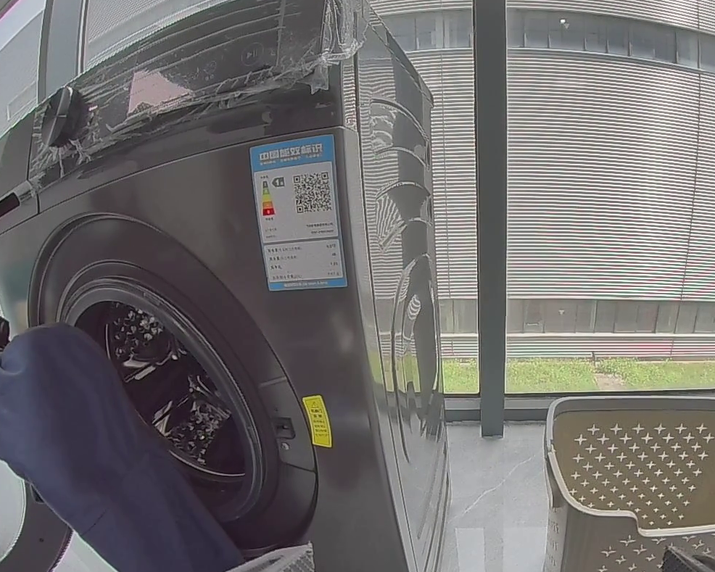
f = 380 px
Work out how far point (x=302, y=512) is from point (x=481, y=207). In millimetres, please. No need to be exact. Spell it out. seven hundred millimetres
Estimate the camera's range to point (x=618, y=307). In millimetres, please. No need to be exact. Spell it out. eight hundred ninety-two millimetres
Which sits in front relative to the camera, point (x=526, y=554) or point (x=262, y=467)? point (x=262, y=467)
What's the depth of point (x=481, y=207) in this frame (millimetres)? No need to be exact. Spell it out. eight hundred twenty-three millimetres
